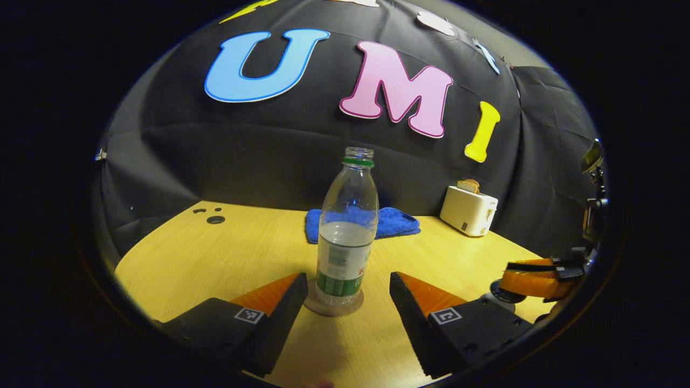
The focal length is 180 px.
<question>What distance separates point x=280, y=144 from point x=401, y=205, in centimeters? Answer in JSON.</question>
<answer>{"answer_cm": 48}</answer>
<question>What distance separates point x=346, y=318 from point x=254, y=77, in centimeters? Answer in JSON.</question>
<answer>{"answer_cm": 61}</answer>
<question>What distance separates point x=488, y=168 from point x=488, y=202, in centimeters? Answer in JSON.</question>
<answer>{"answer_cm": 26}</answer>
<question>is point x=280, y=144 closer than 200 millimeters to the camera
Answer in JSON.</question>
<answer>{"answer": false}</answer>
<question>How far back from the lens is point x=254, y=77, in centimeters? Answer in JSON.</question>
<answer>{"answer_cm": 29}</answer>
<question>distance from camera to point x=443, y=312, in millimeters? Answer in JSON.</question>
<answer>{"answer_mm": 67}</answer>
